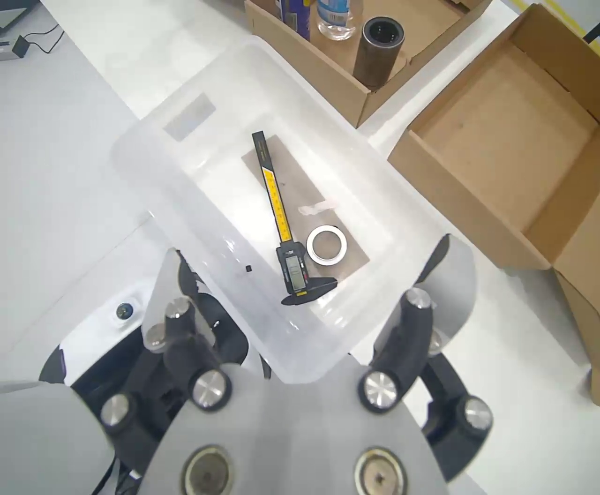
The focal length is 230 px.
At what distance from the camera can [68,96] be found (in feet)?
3.757

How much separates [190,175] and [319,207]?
18.3cm

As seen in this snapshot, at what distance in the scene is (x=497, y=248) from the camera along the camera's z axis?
0.845ft

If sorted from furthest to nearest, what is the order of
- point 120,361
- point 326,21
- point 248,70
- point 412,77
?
point 120,361
point 412,77
point 326,21
point 248,70

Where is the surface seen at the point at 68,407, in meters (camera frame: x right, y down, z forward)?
(-0.324, 0.237, 0.276)

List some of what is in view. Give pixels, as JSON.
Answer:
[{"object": "clear bin", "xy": [188, 93]}]

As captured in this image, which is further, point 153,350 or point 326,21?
point 326,21

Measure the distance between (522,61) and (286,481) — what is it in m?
0.553

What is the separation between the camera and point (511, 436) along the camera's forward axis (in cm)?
25.6

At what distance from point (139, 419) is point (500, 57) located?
553mm

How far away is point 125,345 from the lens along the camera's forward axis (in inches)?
24.76

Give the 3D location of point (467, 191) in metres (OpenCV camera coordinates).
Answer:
(0.178, -0.050, 0.233)

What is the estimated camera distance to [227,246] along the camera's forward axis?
0.297m

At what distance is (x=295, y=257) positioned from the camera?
0.910ft

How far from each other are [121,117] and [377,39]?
1371mm

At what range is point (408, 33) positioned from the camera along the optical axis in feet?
1.060

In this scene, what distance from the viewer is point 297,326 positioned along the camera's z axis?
283mm

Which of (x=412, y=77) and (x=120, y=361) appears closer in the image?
(x=412, y=77)
